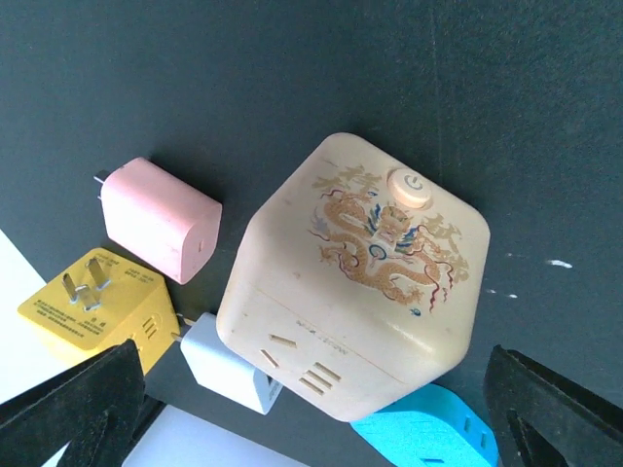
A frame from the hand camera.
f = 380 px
Input: Tell me the depth offset from the point at x=555, y=387 to the point at x=40, y=62.
Output: 3.5 in
Input: In this image, which is closer: the point at x=334, y=114 or the point at x=402, y=297?
Output: The point at x=402, y=297
Input: How much greater is the camera distance to the point at x=161, y=305 than to the point at x=245, y=243?
Output: 6.0 in
